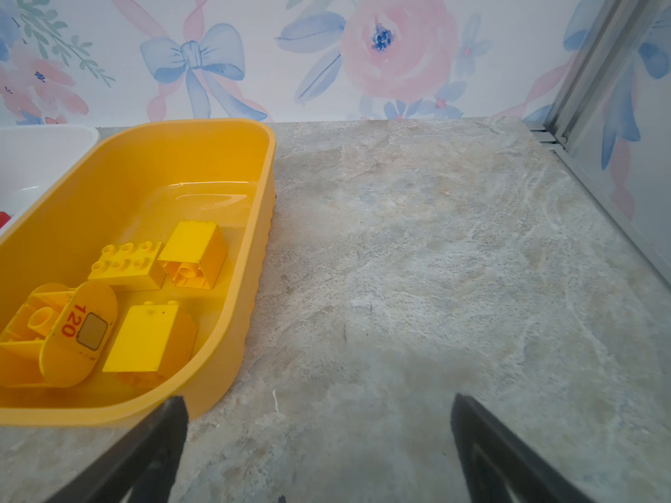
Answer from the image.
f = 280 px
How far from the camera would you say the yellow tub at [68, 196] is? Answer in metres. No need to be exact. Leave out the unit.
0.20
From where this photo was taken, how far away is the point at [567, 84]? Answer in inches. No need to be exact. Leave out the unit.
15
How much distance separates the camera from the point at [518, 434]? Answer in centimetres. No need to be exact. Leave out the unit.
16
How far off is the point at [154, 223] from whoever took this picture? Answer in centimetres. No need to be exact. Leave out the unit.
27
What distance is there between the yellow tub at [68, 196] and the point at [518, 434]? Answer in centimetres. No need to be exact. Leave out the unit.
33
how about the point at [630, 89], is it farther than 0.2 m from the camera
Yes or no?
Yes
